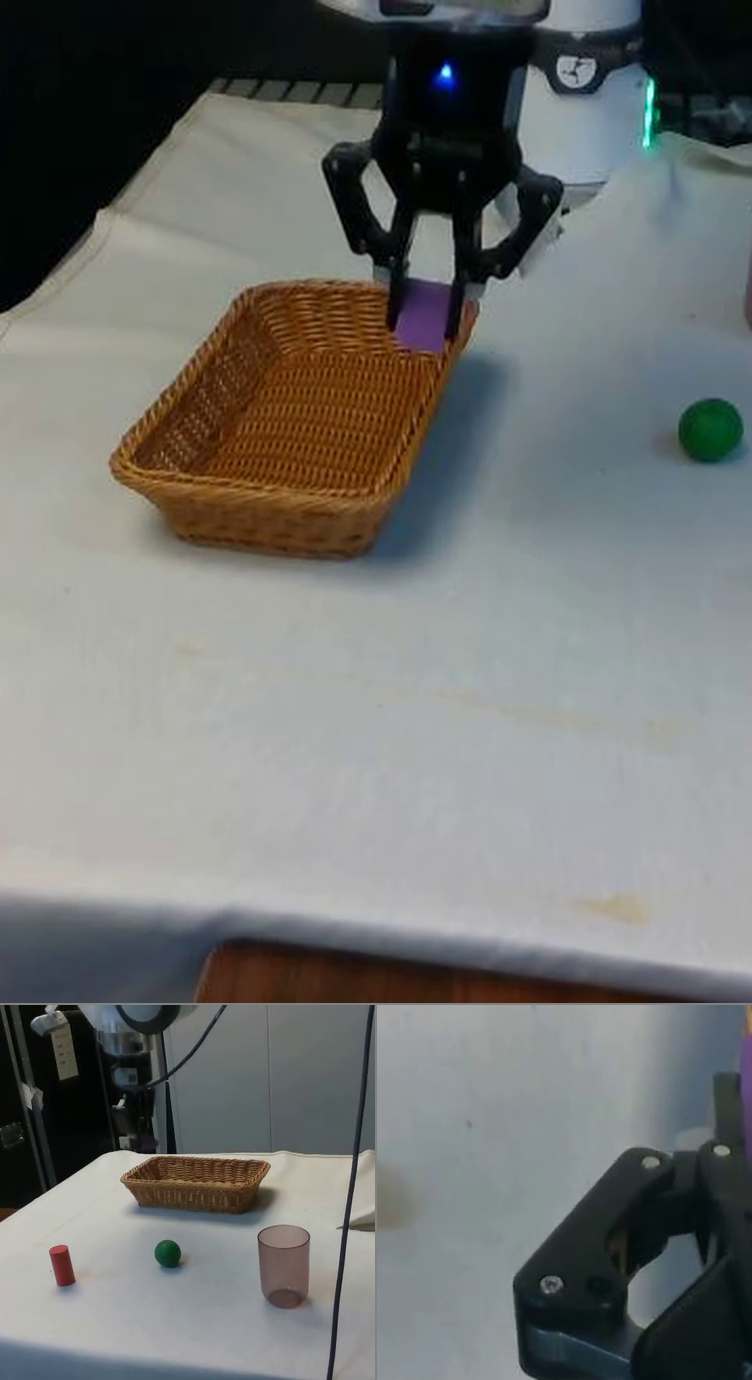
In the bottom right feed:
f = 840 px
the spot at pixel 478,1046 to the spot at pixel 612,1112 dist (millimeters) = 71
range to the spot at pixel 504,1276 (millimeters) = 477
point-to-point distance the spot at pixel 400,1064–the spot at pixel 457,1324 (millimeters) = 161
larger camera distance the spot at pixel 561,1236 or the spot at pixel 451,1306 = spot at pixel 451,1306
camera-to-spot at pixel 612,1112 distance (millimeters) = 421
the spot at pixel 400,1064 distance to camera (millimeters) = 407
